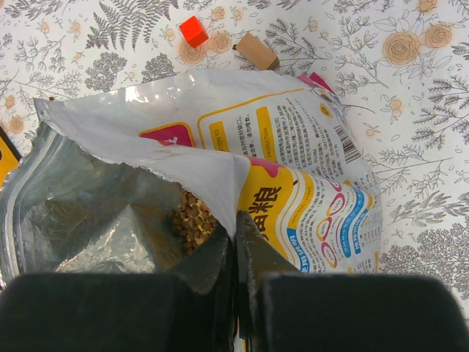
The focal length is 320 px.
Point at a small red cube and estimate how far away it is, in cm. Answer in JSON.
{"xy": [195, 36], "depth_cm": 40.5}
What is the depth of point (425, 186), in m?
0.37
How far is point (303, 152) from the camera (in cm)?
22.9
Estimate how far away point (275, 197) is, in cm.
18.5
